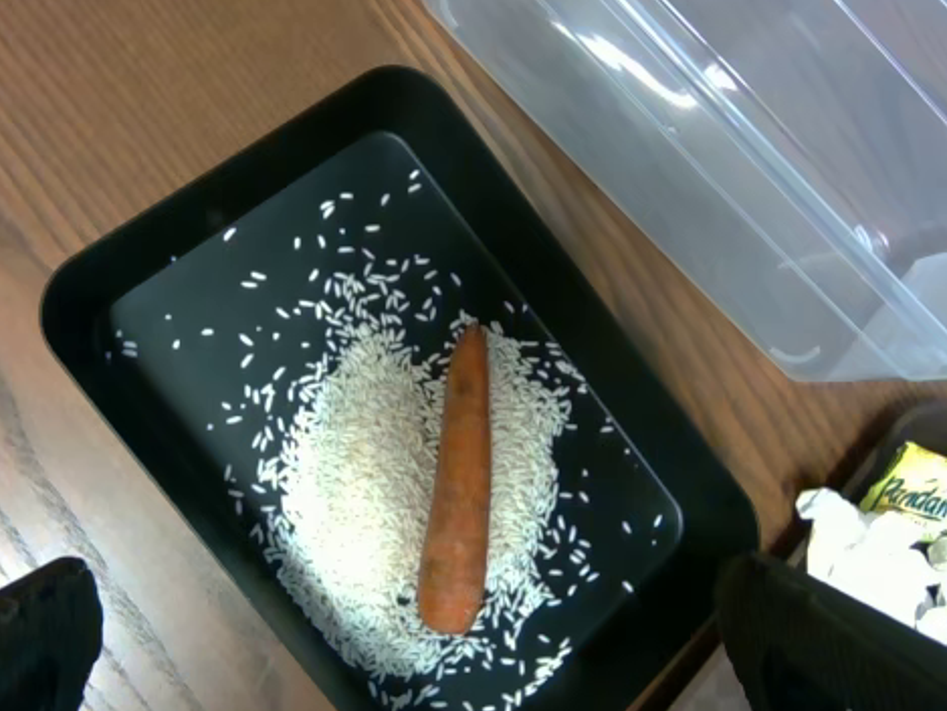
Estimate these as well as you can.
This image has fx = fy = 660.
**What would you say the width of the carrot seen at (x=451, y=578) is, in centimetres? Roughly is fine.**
Maybe 2 cm.

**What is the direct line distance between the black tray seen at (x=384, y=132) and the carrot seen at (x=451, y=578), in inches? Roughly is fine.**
It's about 8 in.

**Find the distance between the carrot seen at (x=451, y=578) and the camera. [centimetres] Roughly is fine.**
26 cm from the camera.

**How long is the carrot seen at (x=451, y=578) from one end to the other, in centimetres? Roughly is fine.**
13 cm.

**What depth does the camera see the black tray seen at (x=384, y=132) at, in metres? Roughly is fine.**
Estimated at 0.31 m.

